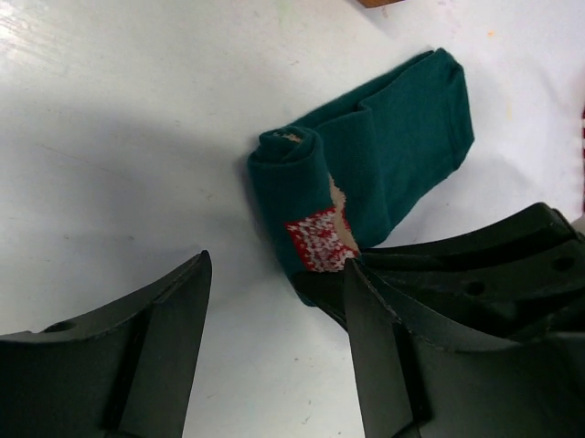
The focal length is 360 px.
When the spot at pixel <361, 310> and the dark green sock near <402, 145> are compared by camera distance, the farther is the dark green sock near <402, 145>.
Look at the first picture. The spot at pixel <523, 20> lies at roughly 10.3 inches from the camera.
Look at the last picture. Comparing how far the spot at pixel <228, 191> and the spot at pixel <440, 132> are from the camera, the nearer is the spot at pixel <228, 191>.
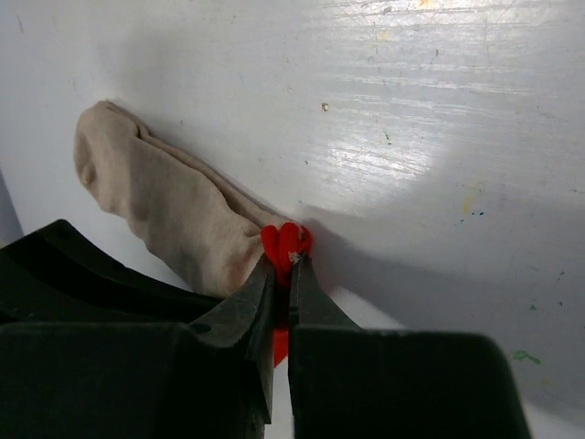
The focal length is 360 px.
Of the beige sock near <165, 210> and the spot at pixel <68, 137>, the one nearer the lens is the beige sock near <165, 210>.
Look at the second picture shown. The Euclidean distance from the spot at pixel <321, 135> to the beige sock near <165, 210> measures 4.3 inches.
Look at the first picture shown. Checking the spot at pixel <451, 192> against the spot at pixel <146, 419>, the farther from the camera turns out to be the spot at pixel <451, 192>.
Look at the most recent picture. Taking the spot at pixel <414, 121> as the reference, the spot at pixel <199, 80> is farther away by 2.1 inches.
